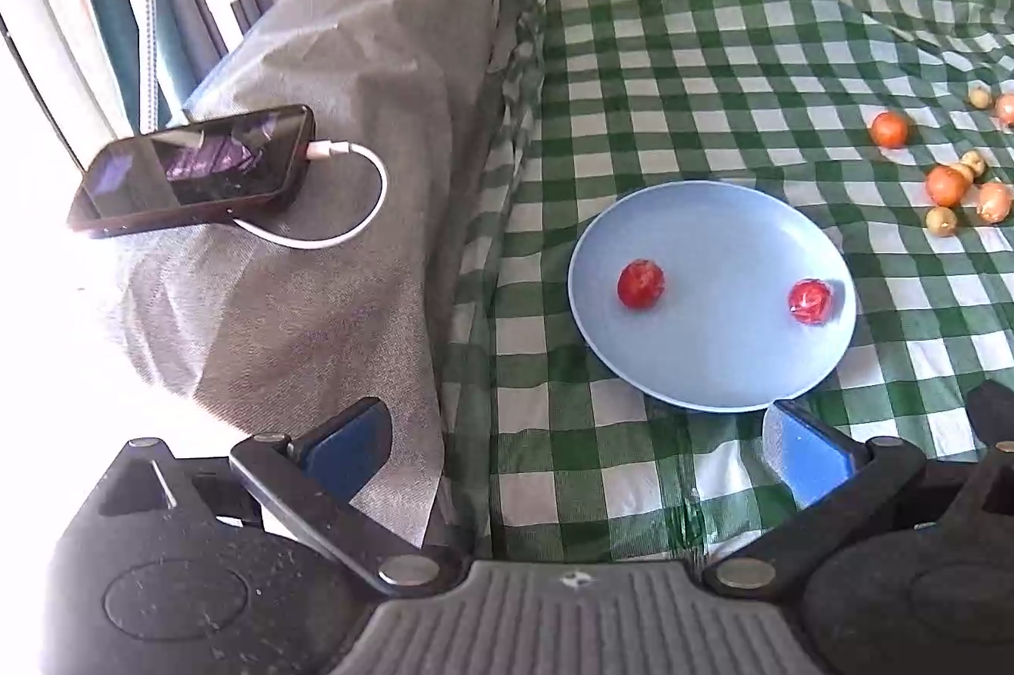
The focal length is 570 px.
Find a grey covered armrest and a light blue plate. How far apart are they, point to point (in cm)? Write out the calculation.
Grey covered armrest: pixel (329, 182), depth ≈ 27.0 cm
Light blue plate: pixel (712, 367), depth ≈ 35.3 cm
Gap across the image ≈ 23.7 cm
Depth gap = 35.3 - 27.0 = 8.3 cm
Straight-line distance = √(gap across the image² + depth gap²) = √(23.7² + 8.3²) = 25.1 cm
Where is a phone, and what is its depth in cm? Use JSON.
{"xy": [191, 172], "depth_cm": 24.9}
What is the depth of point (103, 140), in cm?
74.8
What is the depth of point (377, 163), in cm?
26.9
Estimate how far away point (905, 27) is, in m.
0.594
